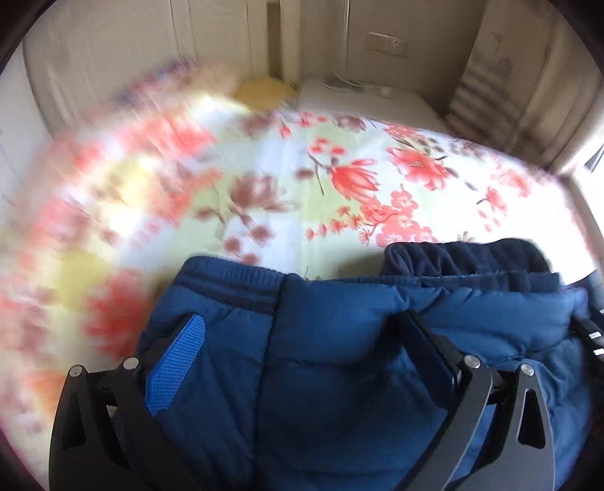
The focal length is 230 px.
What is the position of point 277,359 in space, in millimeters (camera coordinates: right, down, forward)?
(-10, 47, 90)

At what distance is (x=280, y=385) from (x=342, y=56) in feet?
3.302

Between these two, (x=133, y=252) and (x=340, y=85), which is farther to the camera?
(x=340, y=85)

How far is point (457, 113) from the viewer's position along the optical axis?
1.834ft

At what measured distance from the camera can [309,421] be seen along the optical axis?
70 millimetres

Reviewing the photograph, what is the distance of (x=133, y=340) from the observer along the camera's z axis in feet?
0.411

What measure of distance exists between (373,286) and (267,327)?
5.4 cm

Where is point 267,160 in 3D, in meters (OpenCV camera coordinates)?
(-0.033, -0.088, 0.218)

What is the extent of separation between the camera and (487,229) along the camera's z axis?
0.181 metres

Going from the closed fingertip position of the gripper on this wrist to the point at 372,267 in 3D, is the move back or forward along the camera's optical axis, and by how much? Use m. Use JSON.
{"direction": "forward", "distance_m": 0.029}

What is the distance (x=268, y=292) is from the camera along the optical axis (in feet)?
0.360

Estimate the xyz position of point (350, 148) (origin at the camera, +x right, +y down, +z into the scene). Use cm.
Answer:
(5.5, -10.8, 23.3)

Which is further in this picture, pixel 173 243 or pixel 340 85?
pixel 340 85

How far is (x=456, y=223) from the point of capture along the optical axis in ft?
0.600

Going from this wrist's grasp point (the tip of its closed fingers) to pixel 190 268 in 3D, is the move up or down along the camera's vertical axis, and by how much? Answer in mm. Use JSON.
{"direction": "up", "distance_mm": 24}

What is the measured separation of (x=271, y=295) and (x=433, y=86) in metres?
1.114

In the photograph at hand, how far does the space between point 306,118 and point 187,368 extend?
293 mm

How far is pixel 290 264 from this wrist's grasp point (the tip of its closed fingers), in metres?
0.038

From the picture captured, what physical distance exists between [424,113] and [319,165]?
0.701 meters

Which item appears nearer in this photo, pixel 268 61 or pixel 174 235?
pixel 174 235

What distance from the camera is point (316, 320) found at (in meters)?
0.098

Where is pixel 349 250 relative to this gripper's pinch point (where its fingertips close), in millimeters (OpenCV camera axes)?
(36, -34, 36)

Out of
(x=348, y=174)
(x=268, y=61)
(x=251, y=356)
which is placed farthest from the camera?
(x=268, y=61)

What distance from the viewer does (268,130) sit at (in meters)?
0.250

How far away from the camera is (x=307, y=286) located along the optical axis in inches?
4.28

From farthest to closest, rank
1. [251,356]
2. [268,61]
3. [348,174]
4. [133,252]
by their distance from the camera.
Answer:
[268,61] > [348,174] > [133,252] > [251,356]

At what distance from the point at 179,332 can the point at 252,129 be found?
246 millimetres
